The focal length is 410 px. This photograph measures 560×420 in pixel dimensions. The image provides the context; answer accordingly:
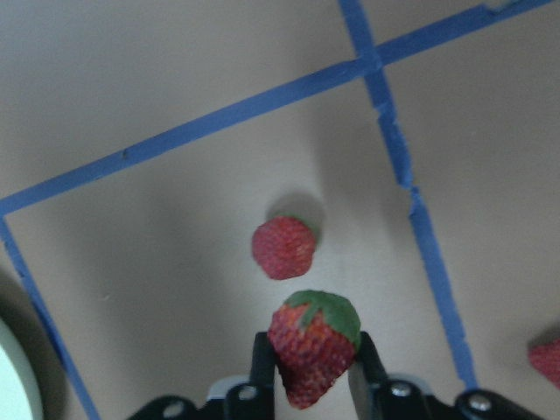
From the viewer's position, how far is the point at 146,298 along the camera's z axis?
23.8 centimetres

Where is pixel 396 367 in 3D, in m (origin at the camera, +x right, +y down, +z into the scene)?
(0.062, 0.083, 0.216)

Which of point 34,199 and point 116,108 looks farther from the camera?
point 34,199

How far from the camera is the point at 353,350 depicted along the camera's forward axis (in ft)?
0.456

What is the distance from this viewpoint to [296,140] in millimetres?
203

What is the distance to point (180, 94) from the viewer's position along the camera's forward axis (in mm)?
210

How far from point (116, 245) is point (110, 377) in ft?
0.289

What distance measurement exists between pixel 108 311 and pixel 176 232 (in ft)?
0.232

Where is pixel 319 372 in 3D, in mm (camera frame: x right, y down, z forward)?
(13, 53, 134)

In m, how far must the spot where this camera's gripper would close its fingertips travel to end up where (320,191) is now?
0.082

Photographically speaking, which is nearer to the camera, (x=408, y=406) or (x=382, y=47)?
(x=408, y=406)

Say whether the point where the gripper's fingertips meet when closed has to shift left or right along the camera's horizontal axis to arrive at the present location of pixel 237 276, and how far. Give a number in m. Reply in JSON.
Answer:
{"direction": "left", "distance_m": 0.036}

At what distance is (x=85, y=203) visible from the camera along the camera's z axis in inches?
9.21

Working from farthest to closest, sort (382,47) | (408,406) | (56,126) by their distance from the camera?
(56,126) > (382,47) > (408,406)

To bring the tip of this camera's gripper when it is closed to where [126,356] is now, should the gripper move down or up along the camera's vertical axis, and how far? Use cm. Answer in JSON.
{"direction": "down", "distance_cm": 3.2}

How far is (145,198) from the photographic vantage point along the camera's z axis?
225mm

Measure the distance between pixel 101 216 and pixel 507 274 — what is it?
217 mm

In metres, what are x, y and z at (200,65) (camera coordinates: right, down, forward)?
(-0.040, -0.074, 0.204)

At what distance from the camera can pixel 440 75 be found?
7.23 inches

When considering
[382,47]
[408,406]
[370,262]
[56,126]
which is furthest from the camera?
[56,126]

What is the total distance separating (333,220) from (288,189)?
28 mm

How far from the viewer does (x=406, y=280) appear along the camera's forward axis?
206mm

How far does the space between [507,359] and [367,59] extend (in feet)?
0.537

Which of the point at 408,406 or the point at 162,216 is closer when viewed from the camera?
the point at 408,406

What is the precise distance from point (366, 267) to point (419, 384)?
0.095 meters

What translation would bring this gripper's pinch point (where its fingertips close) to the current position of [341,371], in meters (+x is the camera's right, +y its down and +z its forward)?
(0.008, -0.003, -0.022)

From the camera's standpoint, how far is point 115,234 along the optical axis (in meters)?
0.234
